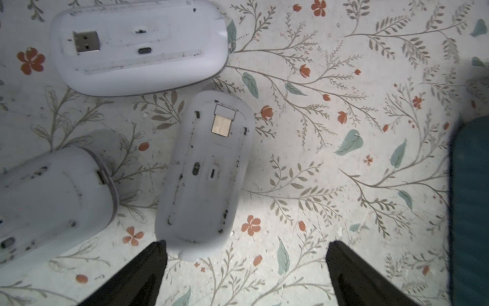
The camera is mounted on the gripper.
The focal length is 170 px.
The arm brings its fingertips to the white mouse at column 197, row 204 by translating the gripper 31 millimetres to the left, 7 millimetres up and 26 millimetres forward.
